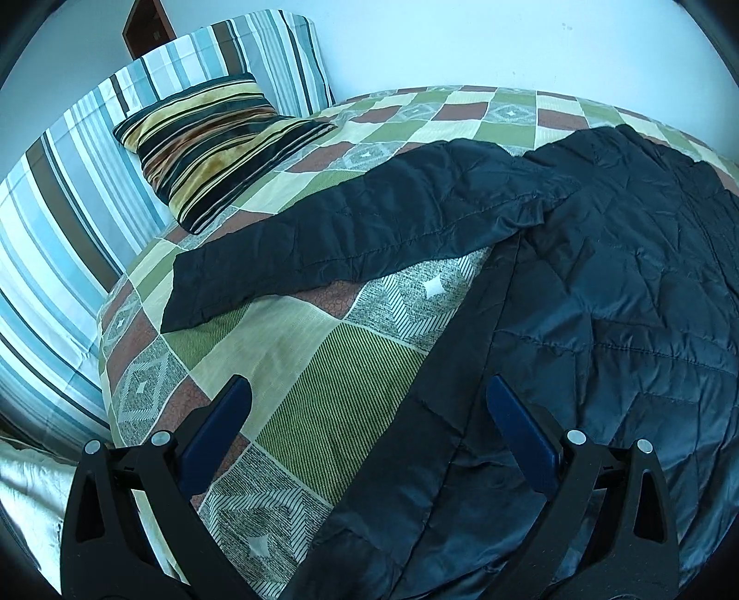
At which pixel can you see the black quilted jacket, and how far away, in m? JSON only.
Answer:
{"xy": [601, 323], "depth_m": 0.115}

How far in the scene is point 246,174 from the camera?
1.564ft

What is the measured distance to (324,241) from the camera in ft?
0.849

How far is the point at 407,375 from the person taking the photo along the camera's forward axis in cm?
16.9

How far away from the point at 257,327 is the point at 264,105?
0.708 meters

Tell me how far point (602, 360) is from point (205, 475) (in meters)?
0.176

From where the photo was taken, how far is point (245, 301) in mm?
251

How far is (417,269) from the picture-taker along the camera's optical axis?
22.2cm

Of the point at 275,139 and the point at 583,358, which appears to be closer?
the point at 583,358

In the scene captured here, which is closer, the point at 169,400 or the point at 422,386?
the point at 422,386

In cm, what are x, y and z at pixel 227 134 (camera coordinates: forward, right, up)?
(48.2, -29.6, 35.3)

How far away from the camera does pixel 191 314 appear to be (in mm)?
250

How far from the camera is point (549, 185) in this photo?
0.195m

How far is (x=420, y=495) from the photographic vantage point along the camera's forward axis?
9.7 cm

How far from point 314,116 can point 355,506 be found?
0.937m

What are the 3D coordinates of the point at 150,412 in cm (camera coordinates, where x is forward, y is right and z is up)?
(18.9, -19.8, -10.5)

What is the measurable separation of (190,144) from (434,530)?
67.0cm

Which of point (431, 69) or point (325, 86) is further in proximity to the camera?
point (325, 86)

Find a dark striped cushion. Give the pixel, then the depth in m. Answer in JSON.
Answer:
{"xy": [213, 143], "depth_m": 0.456}

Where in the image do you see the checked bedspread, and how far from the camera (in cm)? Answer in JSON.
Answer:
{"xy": [296, 351], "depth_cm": 19.9}

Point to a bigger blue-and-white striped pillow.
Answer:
(83, 185)
